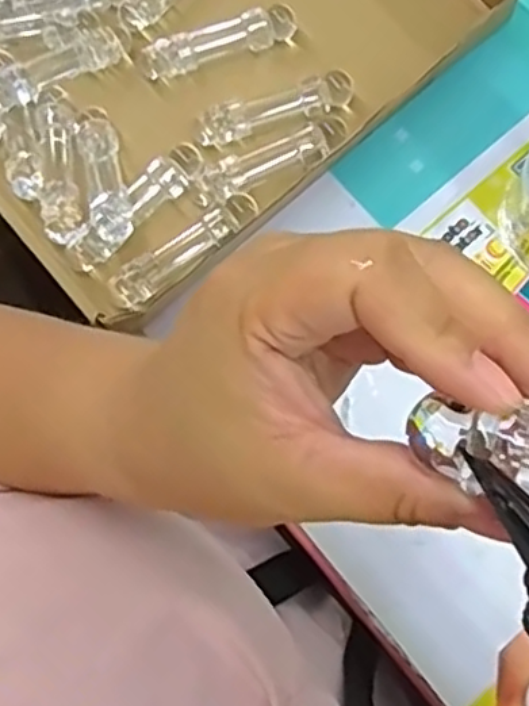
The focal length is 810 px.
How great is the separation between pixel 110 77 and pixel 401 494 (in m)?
0.381

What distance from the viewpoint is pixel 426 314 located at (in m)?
0.166

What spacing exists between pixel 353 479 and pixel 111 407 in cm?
8.1

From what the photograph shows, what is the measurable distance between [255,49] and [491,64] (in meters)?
0.145

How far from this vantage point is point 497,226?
459mm

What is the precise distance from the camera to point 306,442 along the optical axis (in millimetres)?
194

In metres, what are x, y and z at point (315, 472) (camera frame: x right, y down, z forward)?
(0.013, 0.028, 0.195)

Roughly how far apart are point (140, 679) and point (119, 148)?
1.027 ft

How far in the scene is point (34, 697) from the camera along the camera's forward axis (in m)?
0.231

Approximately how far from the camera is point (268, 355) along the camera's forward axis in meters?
0.186

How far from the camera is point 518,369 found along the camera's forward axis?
172 millimetres

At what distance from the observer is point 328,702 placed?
0.306 metres

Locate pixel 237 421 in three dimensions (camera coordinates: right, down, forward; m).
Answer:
(-0.006, 0.016, 0.197)

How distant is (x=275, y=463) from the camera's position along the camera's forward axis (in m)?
0.198

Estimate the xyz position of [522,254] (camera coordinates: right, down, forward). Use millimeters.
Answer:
(149, -57, 454)

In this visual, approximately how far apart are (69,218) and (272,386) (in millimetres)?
309

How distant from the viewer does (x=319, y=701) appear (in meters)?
0.303
